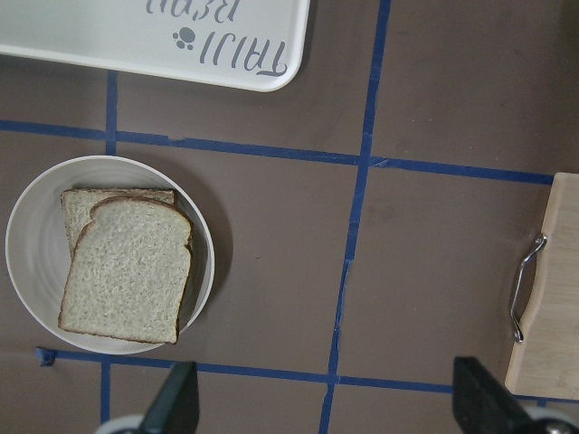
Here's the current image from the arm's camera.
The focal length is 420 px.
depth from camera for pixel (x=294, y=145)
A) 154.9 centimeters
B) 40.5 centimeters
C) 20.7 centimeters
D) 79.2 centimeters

B

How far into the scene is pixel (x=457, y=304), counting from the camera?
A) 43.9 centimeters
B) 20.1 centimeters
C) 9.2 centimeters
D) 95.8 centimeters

A

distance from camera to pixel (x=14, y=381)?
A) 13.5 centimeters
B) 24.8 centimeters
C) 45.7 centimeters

C

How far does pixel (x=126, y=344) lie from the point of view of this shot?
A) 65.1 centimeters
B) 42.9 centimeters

B

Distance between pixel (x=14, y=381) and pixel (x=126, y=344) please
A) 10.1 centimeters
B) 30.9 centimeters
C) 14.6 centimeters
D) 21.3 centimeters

C

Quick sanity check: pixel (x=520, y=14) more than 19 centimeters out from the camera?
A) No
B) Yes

B

